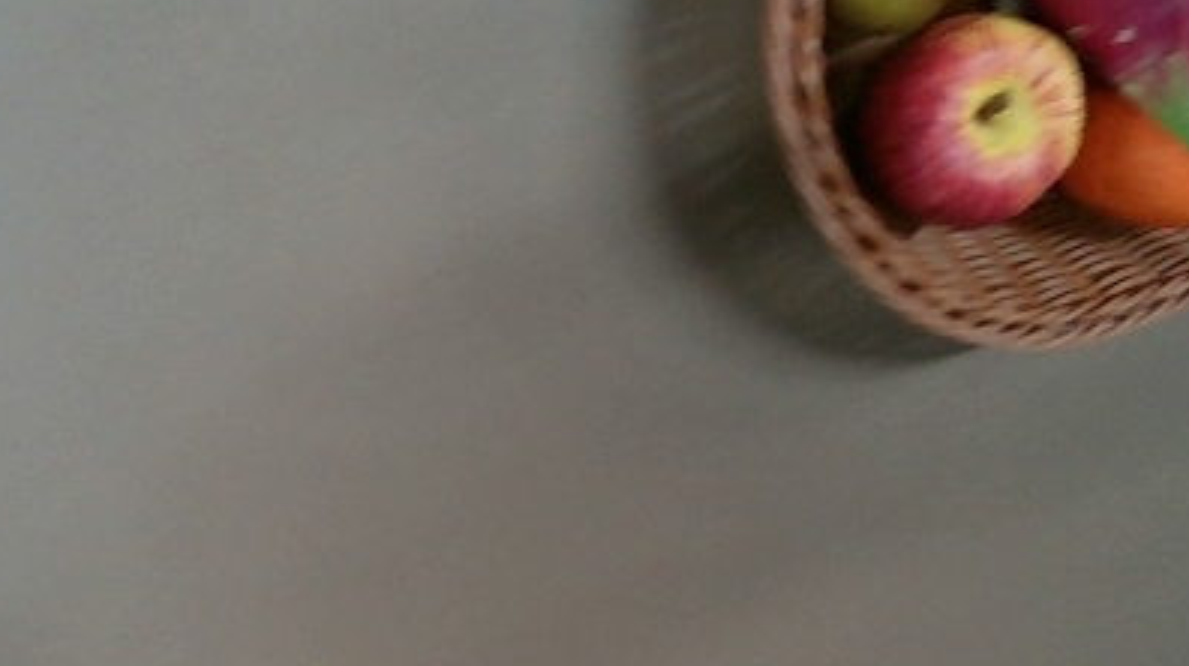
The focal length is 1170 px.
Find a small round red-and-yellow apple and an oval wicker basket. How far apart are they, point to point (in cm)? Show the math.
Small round red-and-yellow apple: pixel (971, 112), depth ≈ 38.6 cm
Oval wicker basket: pixel (1052, 277), depth ≈ 44.0 cm
Gap in the image plane ≈ 7.2 cm
Depth gap = 44.0 - 38.6 = 5.4 cm
Distance = √(gap in the image plane² + depth gap²) = √(7.2² + 5.4²) = 9.0 cm
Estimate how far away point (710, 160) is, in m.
0.444
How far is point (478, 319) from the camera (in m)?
0.447
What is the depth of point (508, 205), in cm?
43.6
